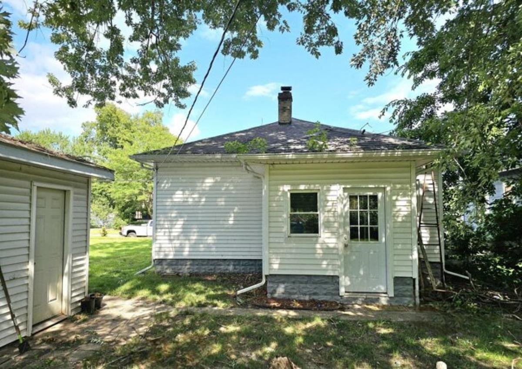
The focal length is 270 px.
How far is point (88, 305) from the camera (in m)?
4.957
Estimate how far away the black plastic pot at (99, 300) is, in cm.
516.4
